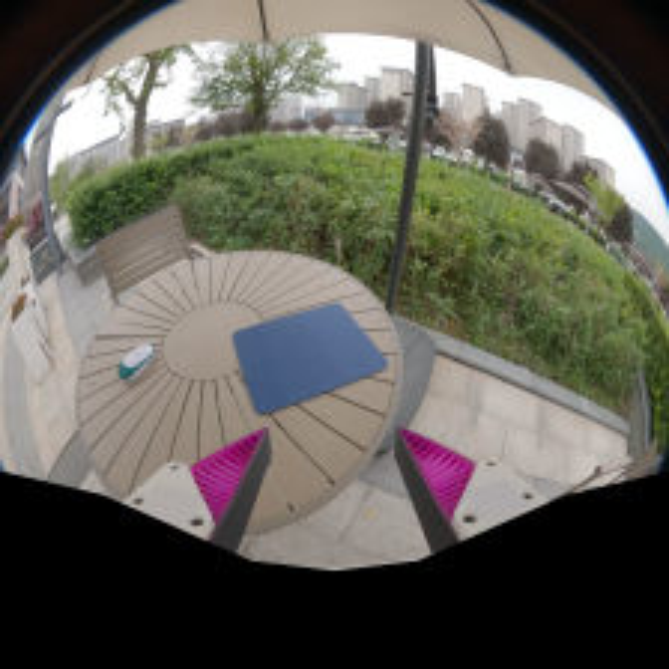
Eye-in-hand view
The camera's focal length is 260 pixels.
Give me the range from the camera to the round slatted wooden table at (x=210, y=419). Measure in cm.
37.7
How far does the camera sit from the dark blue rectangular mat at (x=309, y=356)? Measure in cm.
48.3
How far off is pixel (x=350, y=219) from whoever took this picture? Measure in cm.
170.0
